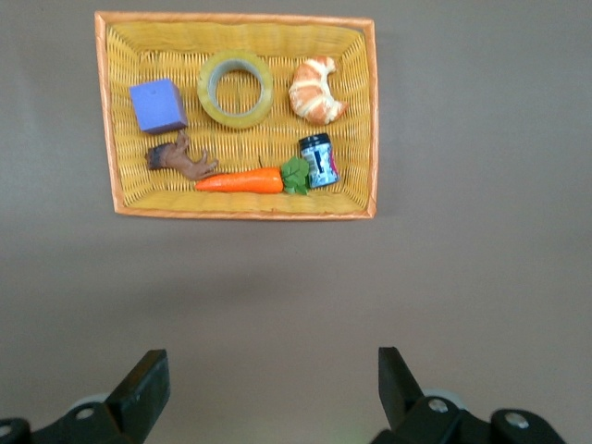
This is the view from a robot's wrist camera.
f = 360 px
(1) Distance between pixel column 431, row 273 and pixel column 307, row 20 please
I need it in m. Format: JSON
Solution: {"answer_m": 0.449}
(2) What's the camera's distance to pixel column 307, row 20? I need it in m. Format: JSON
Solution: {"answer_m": 0.502}
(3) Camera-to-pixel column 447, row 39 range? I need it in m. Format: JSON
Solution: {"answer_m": 0.573}
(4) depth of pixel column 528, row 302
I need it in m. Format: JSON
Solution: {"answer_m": 0.633}
